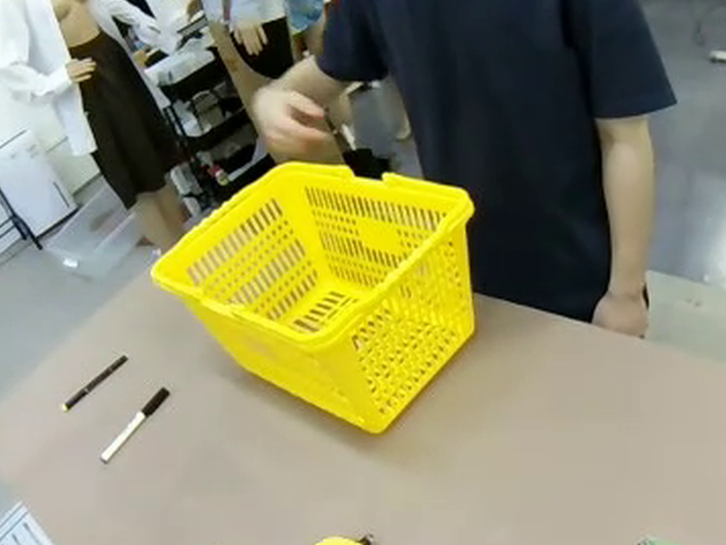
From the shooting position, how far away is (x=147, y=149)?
2.712 m

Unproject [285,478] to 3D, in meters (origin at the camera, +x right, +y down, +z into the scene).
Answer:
(-0.097, 0.252, 0.885)

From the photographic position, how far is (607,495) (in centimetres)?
66.3

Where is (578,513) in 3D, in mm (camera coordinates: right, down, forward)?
(205, 229, 662)

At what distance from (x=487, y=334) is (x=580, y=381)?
161 mm

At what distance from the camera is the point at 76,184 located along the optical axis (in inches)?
164.86

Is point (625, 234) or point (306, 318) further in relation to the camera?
point (306, 318)

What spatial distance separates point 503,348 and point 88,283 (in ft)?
9.276

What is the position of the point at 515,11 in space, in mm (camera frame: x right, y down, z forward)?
(158, -280, 746)

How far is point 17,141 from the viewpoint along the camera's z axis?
12.870 ft

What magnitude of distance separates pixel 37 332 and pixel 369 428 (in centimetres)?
278.3

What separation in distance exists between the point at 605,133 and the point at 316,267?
45.4 cm

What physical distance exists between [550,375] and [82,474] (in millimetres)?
742

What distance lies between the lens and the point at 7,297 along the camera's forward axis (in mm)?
3711

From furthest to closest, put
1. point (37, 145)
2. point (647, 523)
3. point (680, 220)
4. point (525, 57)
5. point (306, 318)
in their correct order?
point (37, 145)
point (680, 220)
point (306, 318)
point (525, 57)
point (647, 523)

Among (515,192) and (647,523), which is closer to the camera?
(647,523)

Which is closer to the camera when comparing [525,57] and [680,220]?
[525,57]

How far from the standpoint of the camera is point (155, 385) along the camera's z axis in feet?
3.869

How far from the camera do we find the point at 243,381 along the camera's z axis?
3.554 feet

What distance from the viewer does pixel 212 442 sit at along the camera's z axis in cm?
100.8

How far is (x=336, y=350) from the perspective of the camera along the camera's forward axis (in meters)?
0.736

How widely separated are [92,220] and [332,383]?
3.349 meters

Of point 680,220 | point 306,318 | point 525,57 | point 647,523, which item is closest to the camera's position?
point 647,523
